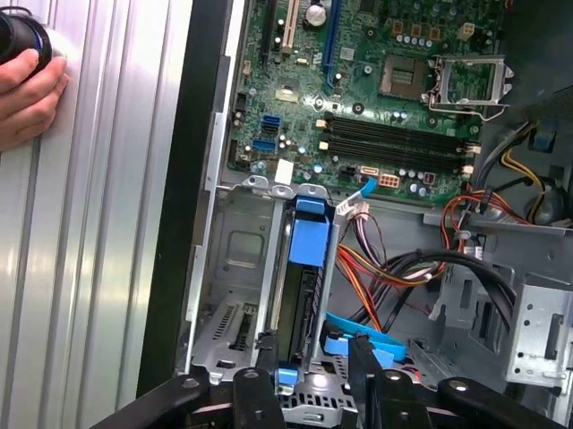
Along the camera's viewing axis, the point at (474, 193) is 0.331m out.
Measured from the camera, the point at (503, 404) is 0.095m away.
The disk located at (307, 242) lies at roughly 0.215m from the camera.
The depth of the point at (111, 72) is 0.363m.
